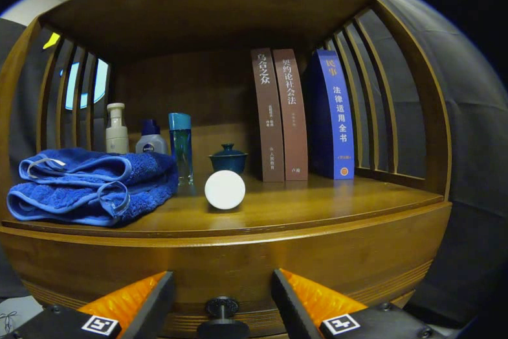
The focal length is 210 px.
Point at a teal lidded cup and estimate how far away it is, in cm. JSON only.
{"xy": [228, 159], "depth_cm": 36.0}
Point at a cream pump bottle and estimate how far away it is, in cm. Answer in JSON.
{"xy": [117, 128], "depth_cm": 33.7}
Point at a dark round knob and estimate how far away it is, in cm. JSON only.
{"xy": [220, 325], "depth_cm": 9.7}
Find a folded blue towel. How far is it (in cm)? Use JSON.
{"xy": [93, 185], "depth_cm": 15.6}
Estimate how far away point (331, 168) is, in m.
0.317
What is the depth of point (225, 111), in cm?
45.3
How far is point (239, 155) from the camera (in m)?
0.359
